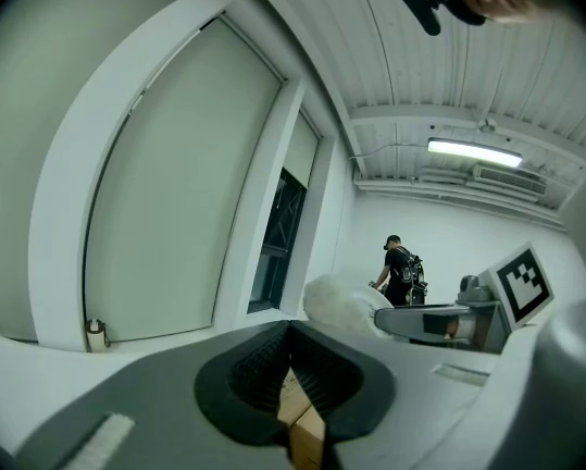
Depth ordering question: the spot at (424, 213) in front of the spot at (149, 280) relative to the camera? No
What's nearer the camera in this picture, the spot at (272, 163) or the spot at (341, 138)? spot at (272, 163)
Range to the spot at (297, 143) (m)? 1.58
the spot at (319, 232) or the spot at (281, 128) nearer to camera spot at (281, 128)
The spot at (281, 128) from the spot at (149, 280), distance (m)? 1.26
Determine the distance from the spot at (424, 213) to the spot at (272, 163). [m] 2.93
